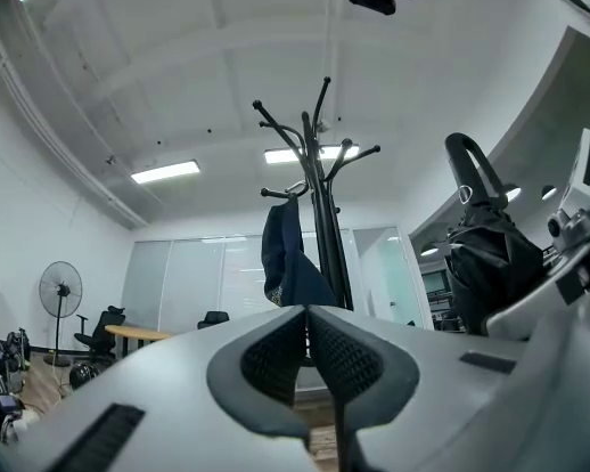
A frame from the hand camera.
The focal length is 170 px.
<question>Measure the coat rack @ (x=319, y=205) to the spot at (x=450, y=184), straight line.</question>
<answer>3.10m</answer>
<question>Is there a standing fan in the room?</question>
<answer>Yes, a standing fan is visible on the left side of the room.</answer>
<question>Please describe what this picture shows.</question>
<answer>The picture shows a wide-angle view of an office-like room with grey gripper jaws in the foreground, a dark coat rack with a dark garment hanging on it, glass partitions, office chairs, and ceiling lights.</answer>
